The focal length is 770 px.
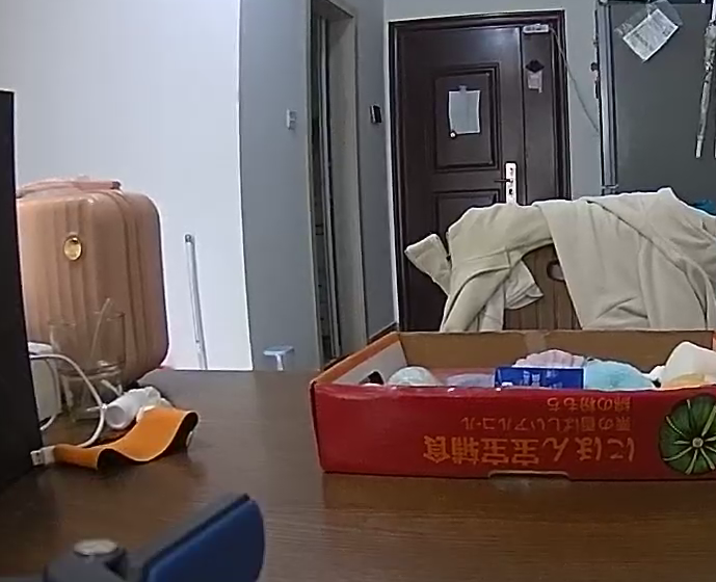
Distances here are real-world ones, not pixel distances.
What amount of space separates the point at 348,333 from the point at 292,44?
1729 millimetres

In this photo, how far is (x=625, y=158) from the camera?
10.230 feet

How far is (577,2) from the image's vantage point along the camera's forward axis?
4.63 metres

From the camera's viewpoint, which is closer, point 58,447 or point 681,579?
point 681,579

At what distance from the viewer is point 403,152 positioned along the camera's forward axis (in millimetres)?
5149

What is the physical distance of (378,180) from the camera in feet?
16.37

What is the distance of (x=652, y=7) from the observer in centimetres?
295.7

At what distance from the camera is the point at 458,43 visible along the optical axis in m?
4.93

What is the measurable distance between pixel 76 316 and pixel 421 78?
4.51 m

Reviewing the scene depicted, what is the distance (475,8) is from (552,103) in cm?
82.3

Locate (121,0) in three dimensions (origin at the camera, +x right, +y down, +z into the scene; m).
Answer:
(-1.104, -1.276, 3.185)

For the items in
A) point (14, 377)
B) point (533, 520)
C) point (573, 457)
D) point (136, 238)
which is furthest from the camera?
point (136, 238)

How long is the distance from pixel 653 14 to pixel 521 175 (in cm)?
202.9

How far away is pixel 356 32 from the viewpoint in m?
4.48

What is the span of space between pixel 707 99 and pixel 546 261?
204.8 cm

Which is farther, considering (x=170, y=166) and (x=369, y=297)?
(x=369, y=297)

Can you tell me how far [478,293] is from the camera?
1.38 meters

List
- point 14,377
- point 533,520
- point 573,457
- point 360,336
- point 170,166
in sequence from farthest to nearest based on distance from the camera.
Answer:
1. point 360,336
2. point 170,166
3. point 14,377
4. point 573,457
5. point 533,520

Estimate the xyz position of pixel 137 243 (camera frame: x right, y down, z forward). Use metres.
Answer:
(-0.264, -0.056, 0.896)

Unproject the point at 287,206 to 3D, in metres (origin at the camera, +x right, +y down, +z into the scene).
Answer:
(-0.337, -0.393, 3.619)

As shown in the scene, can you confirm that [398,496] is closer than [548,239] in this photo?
Yes

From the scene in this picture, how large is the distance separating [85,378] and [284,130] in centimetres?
290.9

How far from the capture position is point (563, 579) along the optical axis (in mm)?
388
